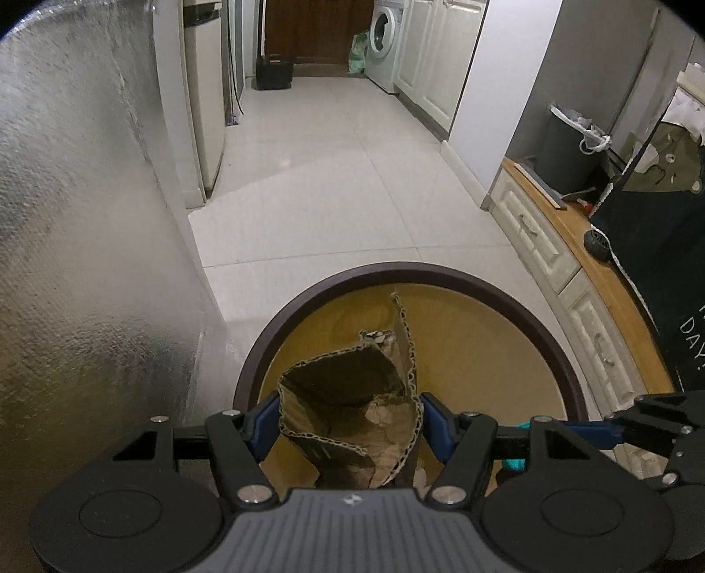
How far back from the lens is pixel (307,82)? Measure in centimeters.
~196.7 cm
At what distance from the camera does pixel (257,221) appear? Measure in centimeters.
~102.6 cm
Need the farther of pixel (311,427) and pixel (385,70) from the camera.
pixel (385,70)
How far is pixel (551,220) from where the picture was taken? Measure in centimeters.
~88.0 cm
